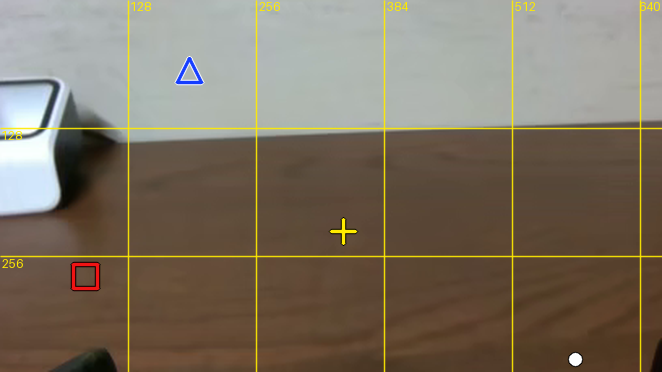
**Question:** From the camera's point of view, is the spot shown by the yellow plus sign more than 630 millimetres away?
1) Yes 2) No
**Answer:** 2

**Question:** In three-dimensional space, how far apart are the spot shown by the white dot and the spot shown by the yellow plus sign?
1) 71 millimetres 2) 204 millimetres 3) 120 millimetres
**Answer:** 2

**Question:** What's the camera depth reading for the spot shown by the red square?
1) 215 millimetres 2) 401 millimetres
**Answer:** 2

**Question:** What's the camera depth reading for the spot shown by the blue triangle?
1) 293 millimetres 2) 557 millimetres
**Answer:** 2

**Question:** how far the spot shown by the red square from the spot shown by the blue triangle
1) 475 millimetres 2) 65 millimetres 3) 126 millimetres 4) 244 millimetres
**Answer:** 4

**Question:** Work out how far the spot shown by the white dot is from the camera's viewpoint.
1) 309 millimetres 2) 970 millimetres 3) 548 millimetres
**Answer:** 1

